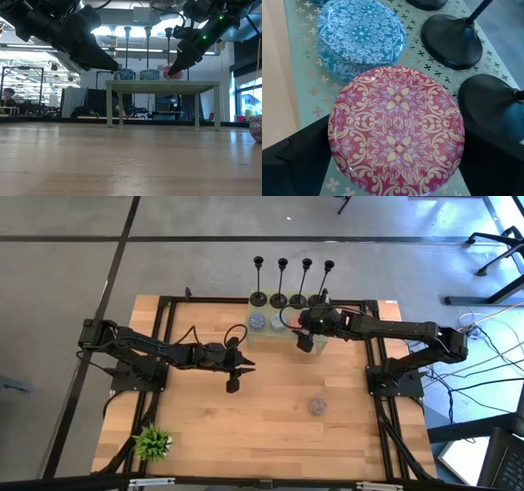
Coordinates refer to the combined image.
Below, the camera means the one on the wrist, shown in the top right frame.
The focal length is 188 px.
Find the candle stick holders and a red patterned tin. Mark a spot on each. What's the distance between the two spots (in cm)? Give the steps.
Candle stick holders: at (452, 40), depth ≈ 18.2 cm
Red patterned tin: at (397, 129), depth ≈ 8.2 cm
Difference across the image ≈ 9.3 cm
Depth difference = 18.2 - 8.2 = 10.0 cm
Straight-line distance = sqrt(difference across the image^2 + depth difference^2) = sqrt(9.3^2 + 10.0^2) = 13.7 cm
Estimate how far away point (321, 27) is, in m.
0.118
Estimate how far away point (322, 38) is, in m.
0.116
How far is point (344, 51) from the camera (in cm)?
11.4
